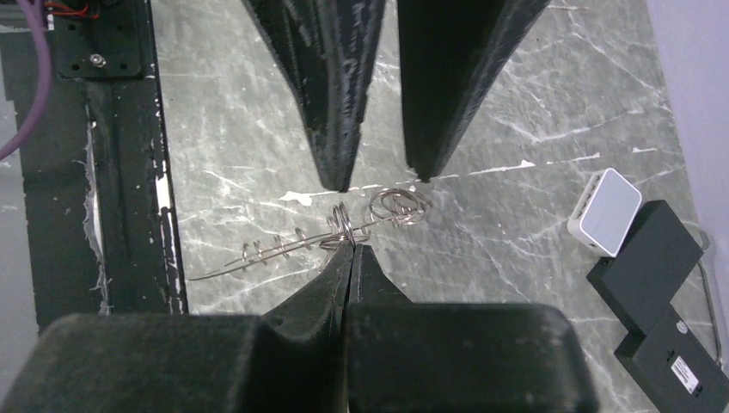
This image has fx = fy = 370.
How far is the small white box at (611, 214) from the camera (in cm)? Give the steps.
Physical size: about 7.5 cm
Opposite edges: (580, 198), (630, 224)
Size in the image = sqrt((630 - 580)^2 + (224 - 198)^2) = 56 px
Distance = focal length * physical size / size in the image = 370 * 7.5 / 56 = 49.6 cm
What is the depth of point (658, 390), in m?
0.470
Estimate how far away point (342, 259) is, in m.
0.122
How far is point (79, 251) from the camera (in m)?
0.340
